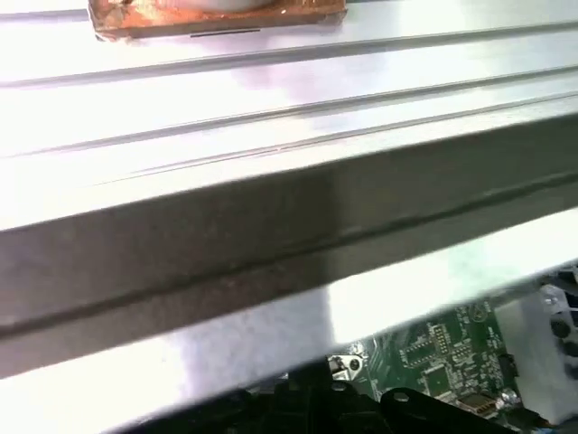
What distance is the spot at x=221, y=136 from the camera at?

0.213 meters

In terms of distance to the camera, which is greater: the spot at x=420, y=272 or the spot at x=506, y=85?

The spot at x=506, y=85

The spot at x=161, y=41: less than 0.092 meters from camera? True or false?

False

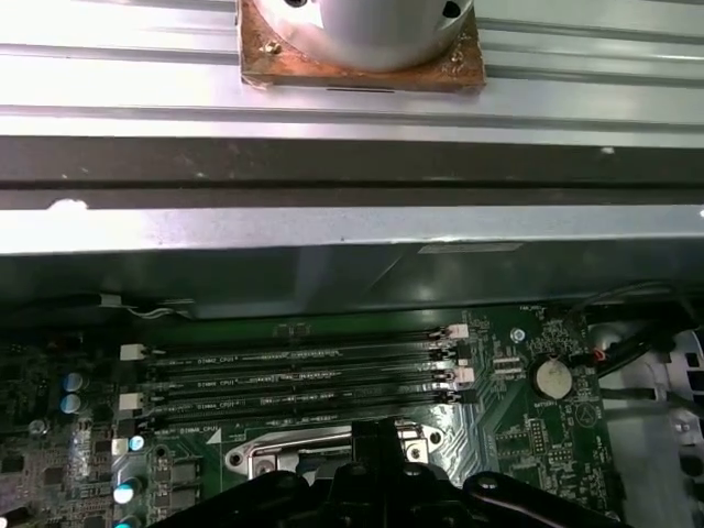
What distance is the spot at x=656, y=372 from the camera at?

0.259 meters

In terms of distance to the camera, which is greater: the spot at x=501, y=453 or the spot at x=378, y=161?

The spot at x=501, y=453

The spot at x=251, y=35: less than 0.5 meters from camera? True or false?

True

